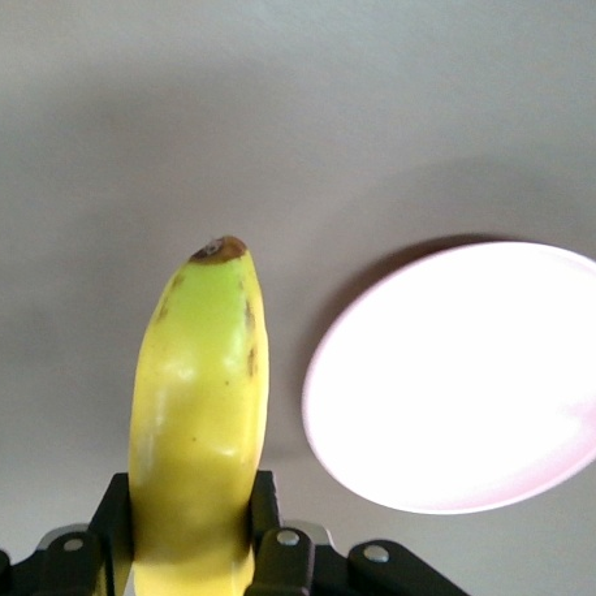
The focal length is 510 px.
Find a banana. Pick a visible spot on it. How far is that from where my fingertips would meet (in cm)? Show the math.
Where the fingertips would meet: pixel (192, 497), depth ≈ 16.4 cm
Banana: pixel (201, 391), depth ≈ 12.6 cm
Ahead = object depth − fingertip depth = 12.6 − 16.4 = -3.8 cm
Right of the fingertips ≈ 0.5 cm
Down from the fingertips ≈ -4.1 cm
Distance = √(ahead² + right² + down²) = √((-3.8)² + 0.5² + (-4.1)²) = 5.6 cm
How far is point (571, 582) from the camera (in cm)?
41.2
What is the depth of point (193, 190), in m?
0.272
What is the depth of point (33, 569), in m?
0.113
